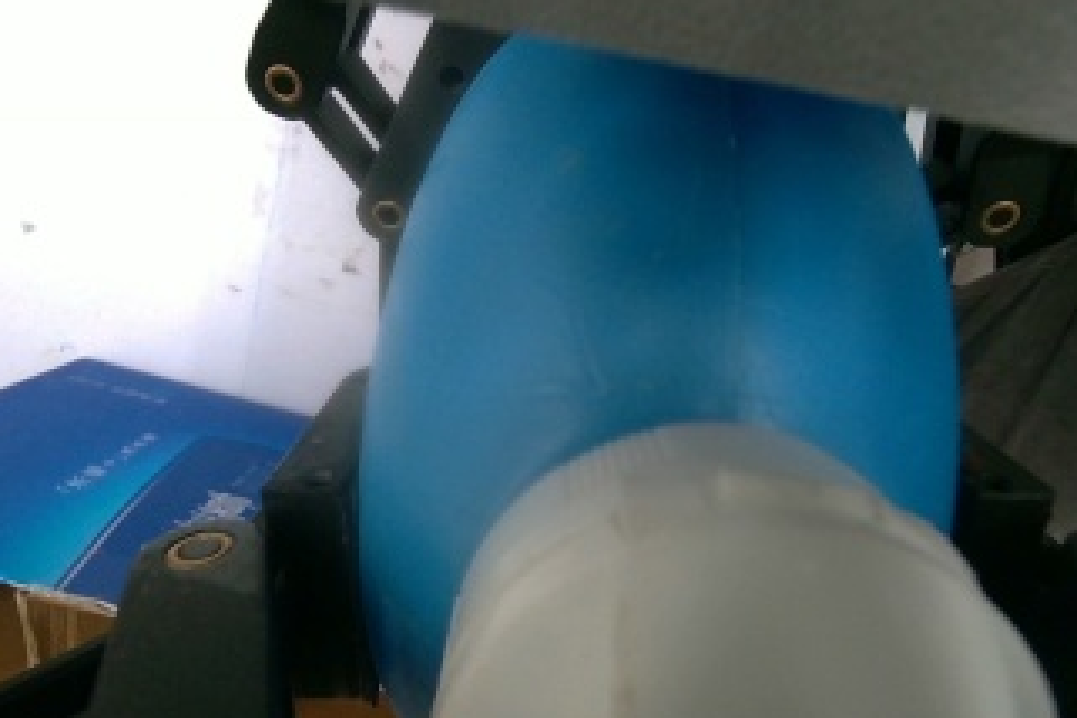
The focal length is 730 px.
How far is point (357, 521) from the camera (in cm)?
8.9
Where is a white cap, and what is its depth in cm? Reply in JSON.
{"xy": [739, 615], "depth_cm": 5.4}
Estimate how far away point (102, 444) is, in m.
0.288
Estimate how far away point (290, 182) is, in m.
0.331
